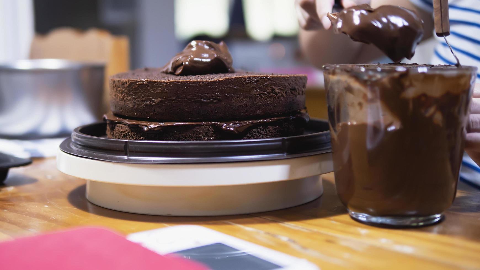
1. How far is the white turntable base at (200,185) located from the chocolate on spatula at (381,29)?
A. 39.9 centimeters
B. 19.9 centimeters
B
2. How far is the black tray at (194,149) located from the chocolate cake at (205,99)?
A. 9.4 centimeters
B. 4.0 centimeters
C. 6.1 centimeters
C
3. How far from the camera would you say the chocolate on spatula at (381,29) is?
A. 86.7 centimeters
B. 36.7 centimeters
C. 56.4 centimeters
C
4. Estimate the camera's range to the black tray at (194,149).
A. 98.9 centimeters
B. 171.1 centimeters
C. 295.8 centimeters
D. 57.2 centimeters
D
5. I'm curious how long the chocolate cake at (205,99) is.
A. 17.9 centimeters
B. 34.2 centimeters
A
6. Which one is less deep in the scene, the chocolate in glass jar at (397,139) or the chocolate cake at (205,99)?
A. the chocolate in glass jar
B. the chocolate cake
A
